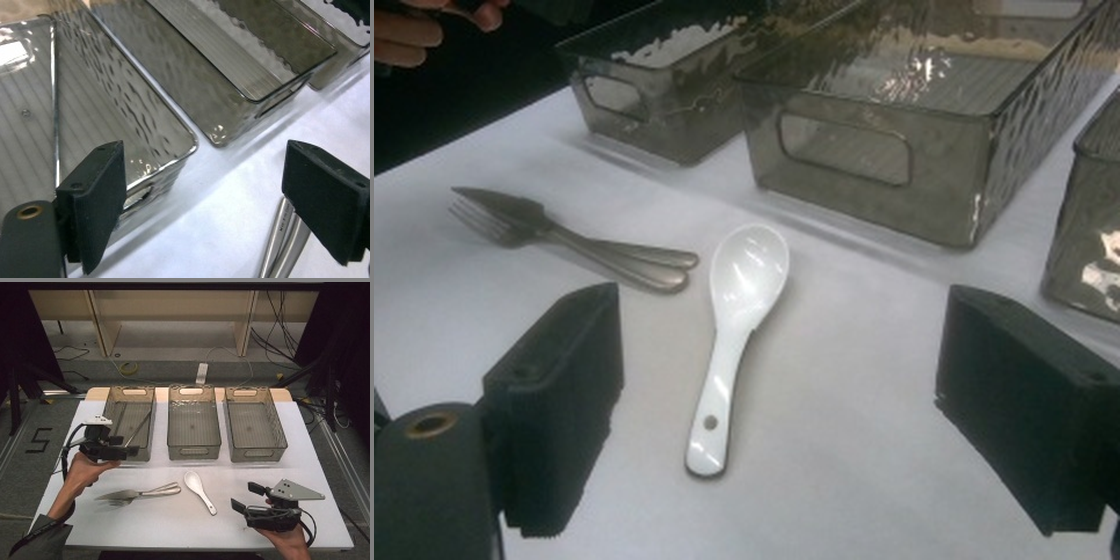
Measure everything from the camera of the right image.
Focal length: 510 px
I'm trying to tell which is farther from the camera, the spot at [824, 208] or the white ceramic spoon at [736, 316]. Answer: It would be the spot at [824, 208].
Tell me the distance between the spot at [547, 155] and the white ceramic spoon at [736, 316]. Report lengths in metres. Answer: About 0.284 m, straight-line.
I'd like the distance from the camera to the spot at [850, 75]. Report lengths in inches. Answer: The depth is 15.4 in.
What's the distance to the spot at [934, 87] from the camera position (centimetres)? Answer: Depth: 41.0 cm.
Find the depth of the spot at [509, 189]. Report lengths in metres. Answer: It's about 0.406 m away.
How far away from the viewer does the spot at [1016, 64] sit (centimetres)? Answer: Estimated at 41.8 cm.
